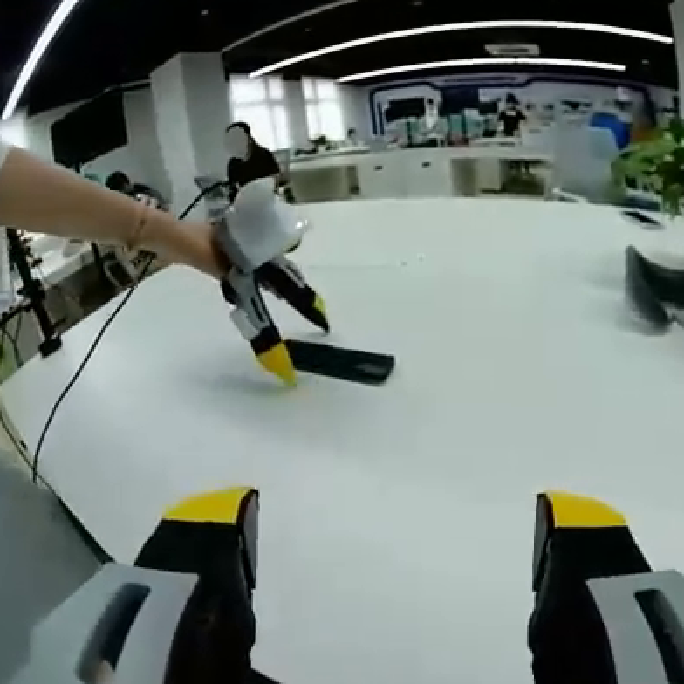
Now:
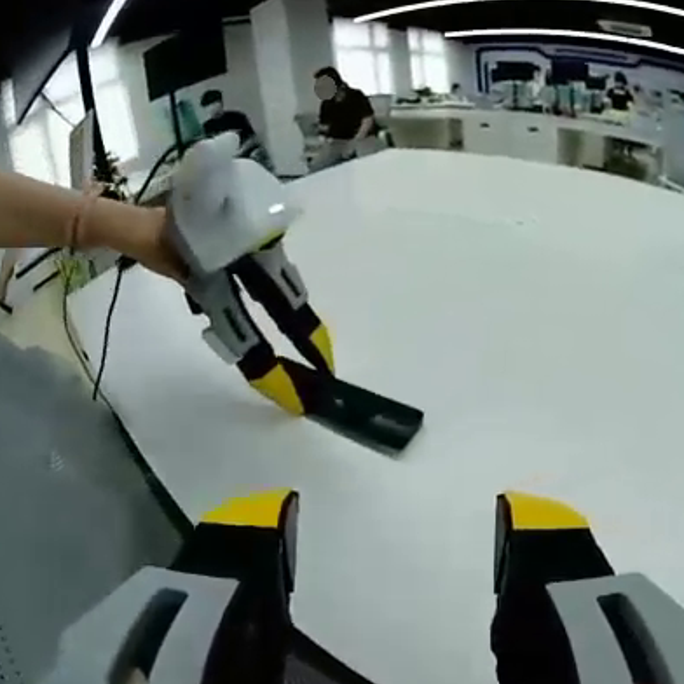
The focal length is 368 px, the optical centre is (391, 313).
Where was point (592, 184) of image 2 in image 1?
[489, 208]
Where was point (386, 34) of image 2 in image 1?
[281, 86]
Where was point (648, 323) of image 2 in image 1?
[538, 335]
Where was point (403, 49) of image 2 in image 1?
[299, 100]
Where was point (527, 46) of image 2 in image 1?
[419, 81]
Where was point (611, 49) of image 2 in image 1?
[500, 72]
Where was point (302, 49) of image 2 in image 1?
[200, 111]
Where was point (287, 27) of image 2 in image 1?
[184, 89]
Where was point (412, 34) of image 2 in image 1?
[306, 83]
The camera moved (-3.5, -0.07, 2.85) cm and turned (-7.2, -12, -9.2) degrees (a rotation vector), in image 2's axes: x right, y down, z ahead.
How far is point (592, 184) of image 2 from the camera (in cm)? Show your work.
Match in image 1: (489, 208)
Lens distortion: too large to triangulate
Estimated depth ~ 78.2 cm
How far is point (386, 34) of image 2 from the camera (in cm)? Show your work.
Match in image 1: (281, 86)
Lens distortion: too large to triangulate
Estimated depth ~ 348.8 cm
